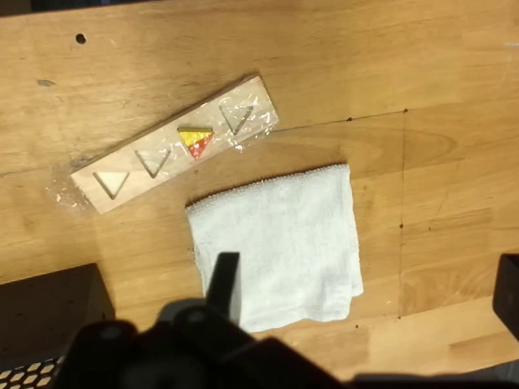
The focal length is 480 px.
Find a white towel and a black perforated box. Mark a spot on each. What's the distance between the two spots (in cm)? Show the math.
White towel: pixel (282, 219), depth ~ 56.3 cm
Black perforated box: pixel (22, 317), depth ~ 47.0 cm
Gap in the image plane ~ 27.3 cm
Depth gap = 56.3 - 47.0 = 9.3 cm
Total distance = sqrt(gap in the image plane**2 + depth gap**2) = sqrt(27.3**2 + 9.3**2) = 28.8 cm
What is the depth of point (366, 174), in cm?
57.6
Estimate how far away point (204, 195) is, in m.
0.54
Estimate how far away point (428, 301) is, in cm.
69.1
